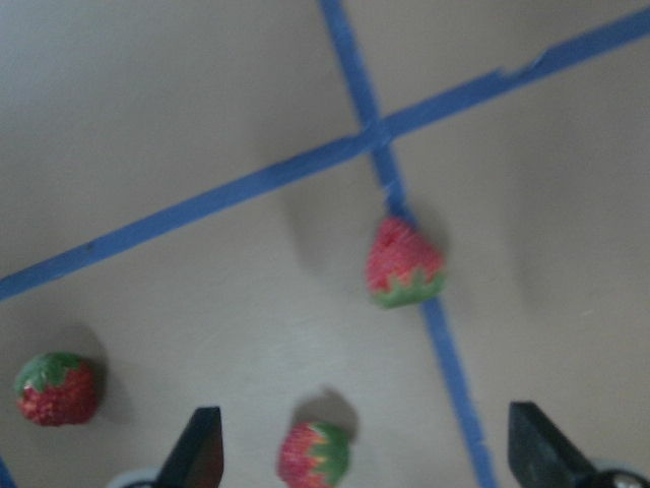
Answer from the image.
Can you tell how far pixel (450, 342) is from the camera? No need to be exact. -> 21 cm
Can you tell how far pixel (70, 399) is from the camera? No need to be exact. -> 21 cm
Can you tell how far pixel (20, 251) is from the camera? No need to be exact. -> 22 cm
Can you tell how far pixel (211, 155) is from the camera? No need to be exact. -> 20 cm
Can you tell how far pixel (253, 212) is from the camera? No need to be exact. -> 21 cm
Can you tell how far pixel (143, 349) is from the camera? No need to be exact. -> 22 cm
